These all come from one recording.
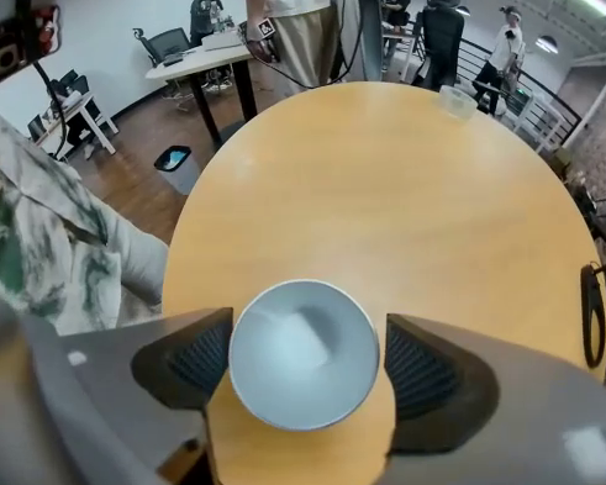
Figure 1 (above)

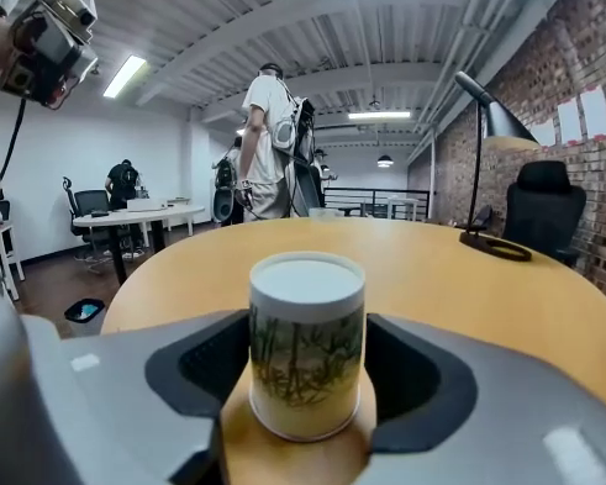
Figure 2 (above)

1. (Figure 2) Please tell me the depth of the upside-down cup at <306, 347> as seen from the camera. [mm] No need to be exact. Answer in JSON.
{"result_mm": 86}
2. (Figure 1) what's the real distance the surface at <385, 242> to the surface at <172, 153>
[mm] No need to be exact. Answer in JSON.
{"result_mm": 1386}
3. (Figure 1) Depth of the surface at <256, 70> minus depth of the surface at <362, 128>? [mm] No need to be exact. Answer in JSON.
{"result_mm": 1929}
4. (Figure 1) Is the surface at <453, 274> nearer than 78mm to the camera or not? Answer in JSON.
{"result": false}
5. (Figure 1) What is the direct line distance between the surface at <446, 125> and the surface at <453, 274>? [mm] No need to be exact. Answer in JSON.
{"result_mm": 367}
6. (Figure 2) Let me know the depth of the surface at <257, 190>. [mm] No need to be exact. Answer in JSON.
{"result_mm": 1055}
